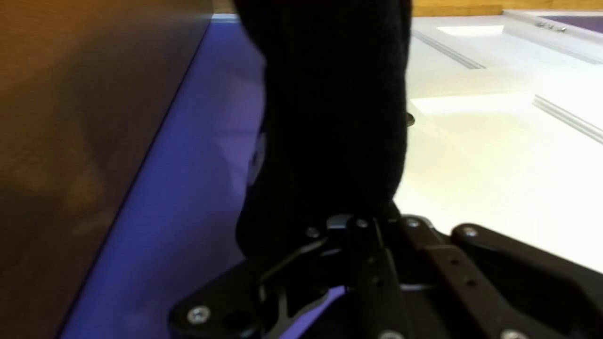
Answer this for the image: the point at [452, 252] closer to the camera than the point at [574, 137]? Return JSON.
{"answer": true}

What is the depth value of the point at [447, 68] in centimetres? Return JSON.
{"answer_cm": 94.7}

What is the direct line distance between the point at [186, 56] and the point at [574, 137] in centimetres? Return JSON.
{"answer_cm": 83.4}

